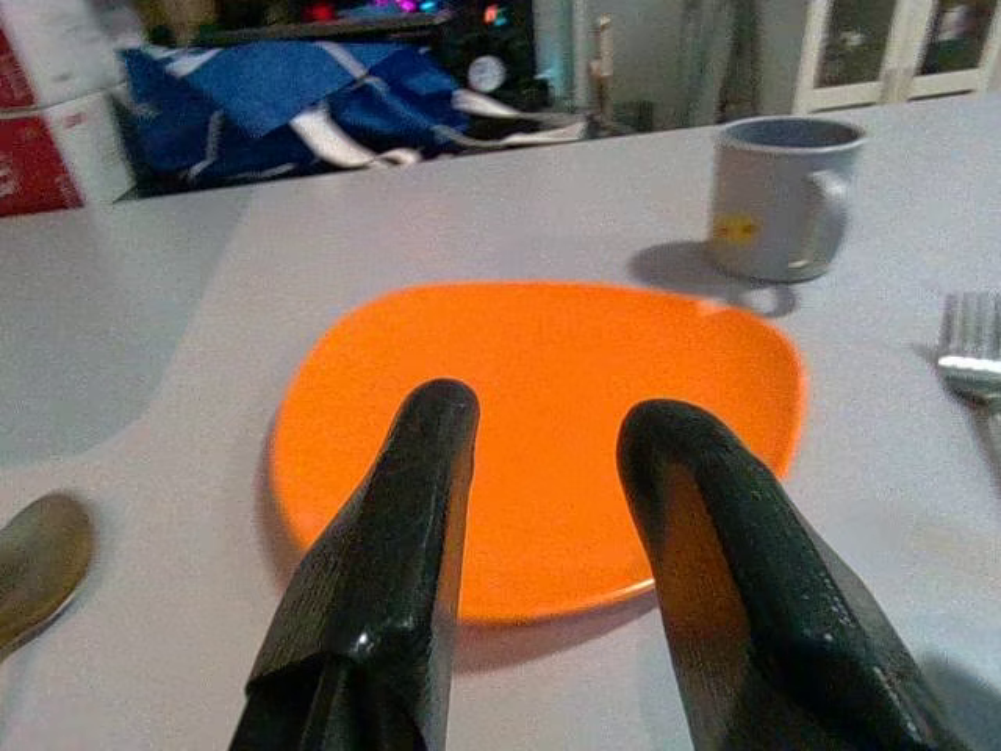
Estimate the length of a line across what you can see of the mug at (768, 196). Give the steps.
Physical size: about 7.0 cm
Edges: (714, 192), (847, 204)
Size in pixels = sqrt((847 - 714)^2 + (204 - 192)^2) = 134 px
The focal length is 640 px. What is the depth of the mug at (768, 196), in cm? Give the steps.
Depth = focal length * physical size / size in pixels = 640 * 7.0 / 134 = 33.4 cm
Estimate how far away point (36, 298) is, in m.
0.45
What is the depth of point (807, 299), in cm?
35.6
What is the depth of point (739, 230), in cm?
36.7
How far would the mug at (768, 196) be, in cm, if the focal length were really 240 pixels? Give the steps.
Depth = focal length * physical size / size in pixels = 240 * 7.0 / 134 = 12.5 cm
